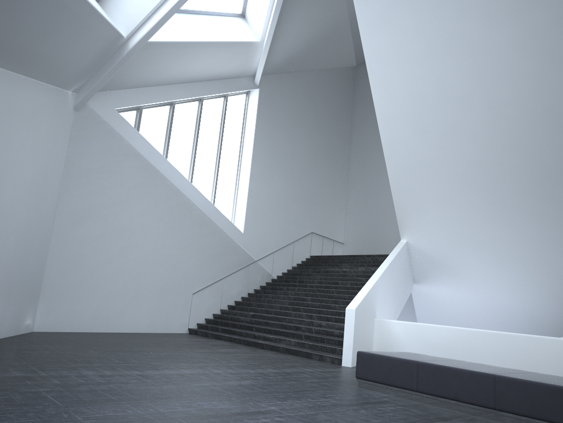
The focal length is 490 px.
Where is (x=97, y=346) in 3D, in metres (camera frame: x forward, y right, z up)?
(9.97, -3.77, -2.75)

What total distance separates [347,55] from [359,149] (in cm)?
487

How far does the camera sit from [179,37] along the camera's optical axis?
13.4 meters

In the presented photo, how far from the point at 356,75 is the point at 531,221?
57.0 feet

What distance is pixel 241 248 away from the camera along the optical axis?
60.1 feet

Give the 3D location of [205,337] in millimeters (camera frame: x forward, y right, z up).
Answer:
(14695, -2295, -3803)

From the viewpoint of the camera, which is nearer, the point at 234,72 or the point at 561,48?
the point at 561,48

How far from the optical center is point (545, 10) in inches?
339

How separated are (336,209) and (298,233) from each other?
3.96 metres

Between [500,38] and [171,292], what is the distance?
11306mm

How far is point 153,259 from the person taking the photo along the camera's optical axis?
1471cm

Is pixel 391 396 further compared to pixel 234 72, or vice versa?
pixel 234 72

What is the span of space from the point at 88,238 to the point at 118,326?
2.64 meters

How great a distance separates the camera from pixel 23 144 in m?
9.56

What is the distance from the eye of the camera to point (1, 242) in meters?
9.10

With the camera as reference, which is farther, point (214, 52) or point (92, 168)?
point (214, 52)

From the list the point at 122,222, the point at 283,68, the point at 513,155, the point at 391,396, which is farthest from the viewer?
the point at 283,68

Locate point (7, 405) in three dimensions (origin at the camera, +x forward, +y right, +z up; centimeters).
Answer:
(465, -261, -184)

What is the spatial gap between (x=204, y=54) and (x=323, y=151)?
33.4ft

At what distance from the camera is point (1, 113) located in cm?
842

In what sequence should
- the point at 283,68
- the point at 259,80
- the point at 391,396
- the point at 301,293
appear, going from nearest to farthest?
1. the point at 391,396
2. the point at 301,293
3. the point at 259,80
4. the point at 283,68

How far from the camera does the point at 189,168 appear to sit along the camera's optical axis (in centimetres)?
1689

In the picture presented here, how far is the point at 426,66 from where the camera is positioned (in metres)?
11.2
